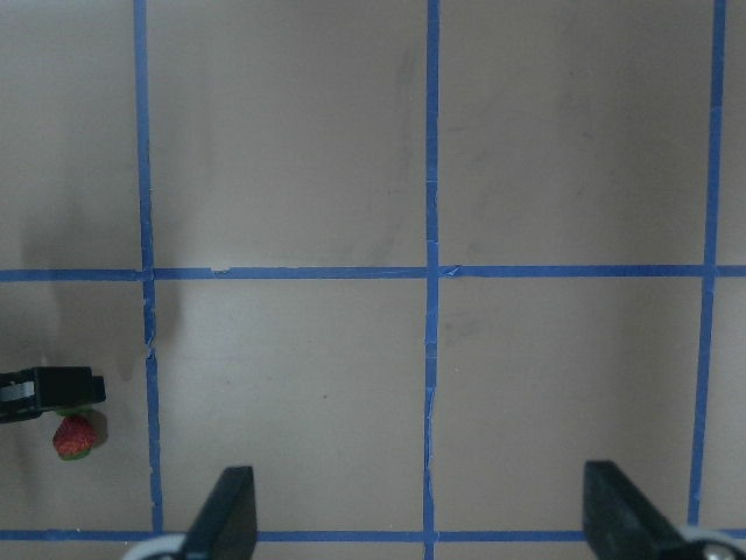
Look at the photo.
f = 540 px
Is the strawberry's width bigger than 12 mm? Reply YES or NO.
YES
